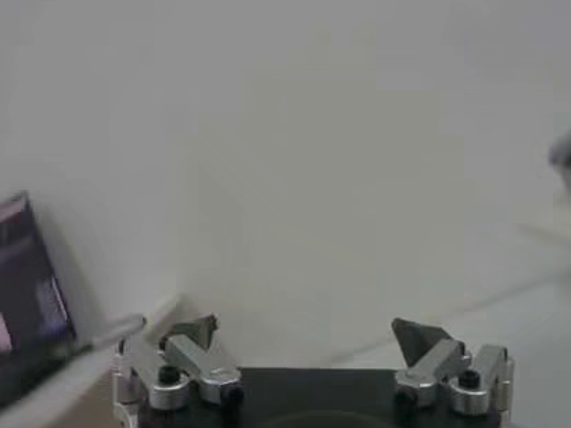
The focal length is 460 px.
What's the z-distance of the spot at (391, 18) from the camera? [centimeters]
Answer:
Roughly 64.4 centimeters.
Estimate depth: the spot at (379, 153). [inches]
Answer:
It's roughly 26.4 inches from the lens.
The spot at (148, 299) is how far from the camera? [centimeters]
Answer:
It's about 76.7 centimeters away.
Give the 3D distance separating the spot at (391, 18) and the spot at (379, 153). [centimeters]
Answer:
It comes to 19.0 centimeters.
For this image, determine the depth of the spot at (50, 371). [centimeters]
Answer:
That's 54.6 centimeters.
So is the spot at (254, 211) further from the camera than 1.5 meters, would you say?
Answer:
no
